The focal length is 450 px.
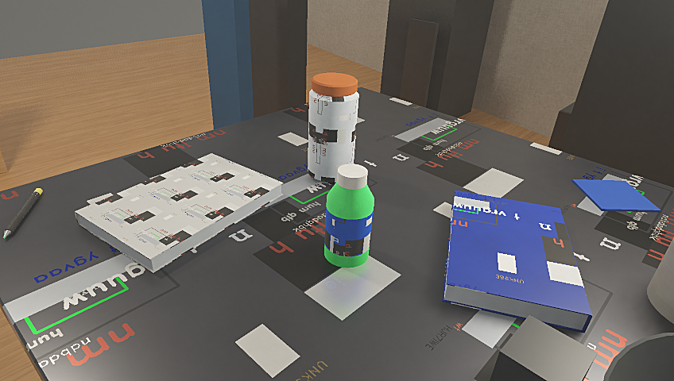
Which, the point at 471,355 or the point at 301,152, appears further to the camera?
the point at 301,152

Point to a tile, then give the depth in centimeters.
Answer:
(614, 196), 63.7 centimeters

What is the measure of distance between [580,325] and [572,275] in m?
0.055

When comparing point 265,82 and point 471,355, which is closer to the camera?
point 471,355

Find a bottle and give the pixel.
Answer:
(349, 217)

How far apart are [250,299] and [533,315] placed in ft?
0.879

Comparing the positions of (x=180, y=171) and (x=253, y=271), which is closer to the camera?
(x=253, y=271)

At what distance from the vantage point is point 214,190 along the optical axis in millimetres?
566

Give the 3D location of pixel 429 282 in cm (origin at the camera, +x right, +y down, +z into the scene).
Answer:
(9.6, 9.5, 46.5)

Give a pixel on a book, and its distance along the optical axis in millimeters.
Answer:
[178, 209], 524 millimeters

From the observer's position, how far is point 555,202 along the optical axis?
0.621m

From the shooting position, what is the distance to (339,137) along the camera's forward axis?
1.944ft

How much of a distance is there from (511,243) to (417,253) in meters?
0.102

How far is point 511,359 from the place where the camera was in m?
0.322

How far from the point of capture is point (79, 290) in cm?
43.0

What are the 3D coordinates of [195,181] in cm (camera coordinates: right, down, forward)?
(-18.4, -1.2, 58.4)

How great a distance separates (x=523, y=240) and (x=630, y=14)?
75.2 cm

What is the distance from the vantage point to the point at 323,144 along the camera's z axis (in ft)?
1.961

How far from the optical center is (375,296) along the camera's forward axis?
0.443 metres

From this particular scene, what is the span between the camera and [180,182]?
1.897 feet
